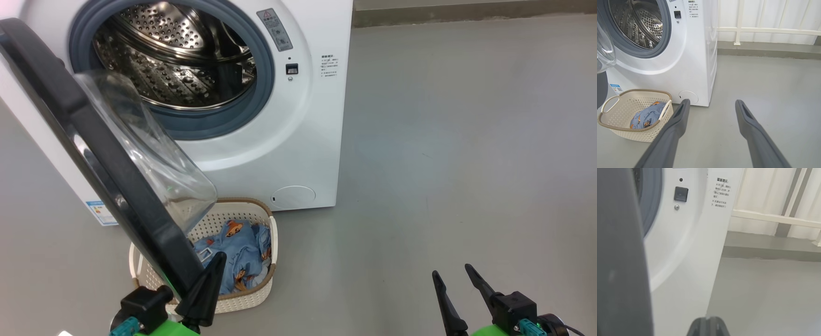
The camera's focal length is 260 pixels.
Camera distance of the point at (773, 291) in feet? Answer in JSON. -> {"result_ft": 3.8}
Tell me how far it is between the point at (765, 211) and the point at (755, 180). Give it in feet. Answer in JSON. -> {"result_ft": 0.7}
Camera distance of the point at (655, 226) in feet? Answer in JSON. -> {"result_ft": 1.4}
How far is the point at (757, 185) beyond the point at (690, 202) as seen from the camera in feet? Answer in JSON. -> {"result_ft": 3.4}
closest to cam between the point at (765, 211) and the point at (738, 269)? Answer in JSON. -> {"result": "point at (738, 269)"}
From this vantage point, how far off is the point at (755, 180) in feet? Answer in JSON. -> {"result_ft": 4.8}
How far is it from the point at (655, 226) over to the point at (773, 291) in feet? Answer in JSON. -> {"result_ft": 2.8}
